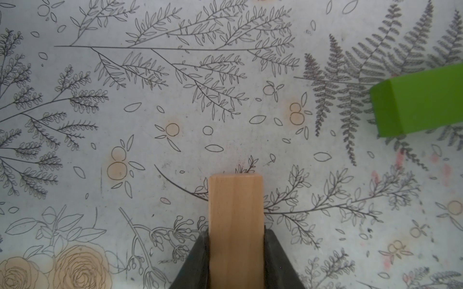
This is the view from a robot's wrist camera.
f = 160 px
Input: What movement along the gripper's own three axes takes its tips to the green block (centimetres)?
Output: 9.8 right, 6.9 up, 2.4 forward
